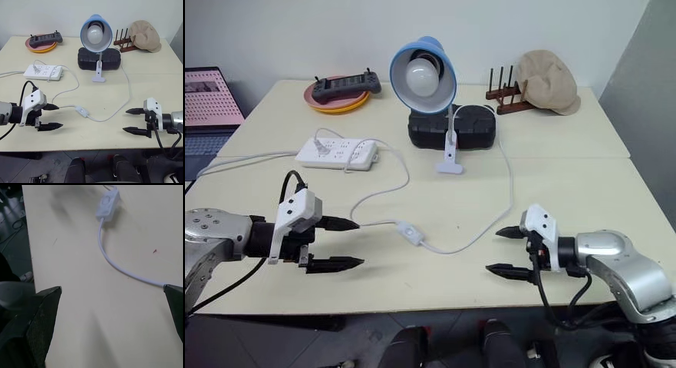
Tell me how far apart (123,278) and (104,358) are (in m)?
0.09

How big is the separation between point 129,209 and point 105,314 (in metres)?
0.18

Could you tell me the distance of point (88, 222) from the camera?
0.25 metres

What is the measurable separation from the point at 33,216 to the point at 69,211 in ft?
0.26

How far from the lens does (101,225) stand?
8.94 inches

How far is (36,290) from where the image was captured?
22.8cm

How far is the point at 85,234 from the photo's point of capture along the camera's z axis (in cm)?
23.8

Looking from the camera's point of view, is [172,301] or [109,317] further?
[109,317]

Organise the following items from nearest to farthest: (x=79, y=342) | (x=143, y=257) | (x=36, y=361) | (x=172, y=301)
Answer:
1. (x=36, y=361)
2. (x=172, y=301)
3. (x=79, y=342)
4. (x=143, y=257)

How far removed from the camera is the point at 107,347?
0.14m

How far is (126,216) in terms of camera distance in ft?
0.78

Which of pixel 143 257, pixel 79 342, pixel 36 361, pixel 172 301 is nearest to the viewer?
pixel 36 361

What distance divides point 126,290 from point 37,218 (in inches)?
8.97

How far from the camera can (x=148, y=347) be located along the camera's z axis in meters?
0.13

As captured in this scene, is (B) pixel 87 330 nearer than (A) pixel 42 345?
No

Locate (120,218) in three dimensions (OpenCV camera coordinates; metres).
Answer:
(0.047, -0.094, 0.239)

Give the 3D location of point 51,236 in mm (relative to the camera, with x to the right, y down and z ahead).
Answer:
(-67, -68, 257)

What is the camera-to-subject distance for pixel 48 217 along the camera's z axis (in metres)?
0.28

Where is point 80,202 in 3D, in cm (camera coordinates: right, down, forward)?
(-2.0, -14.0, 28.5)

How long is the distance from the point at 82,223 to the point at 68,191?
0.367 ft

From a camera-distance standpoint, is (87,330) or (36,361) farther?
(87,330)

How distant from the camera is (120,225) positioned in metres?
0.23

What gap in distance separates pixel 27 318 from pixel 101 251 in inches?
6.41
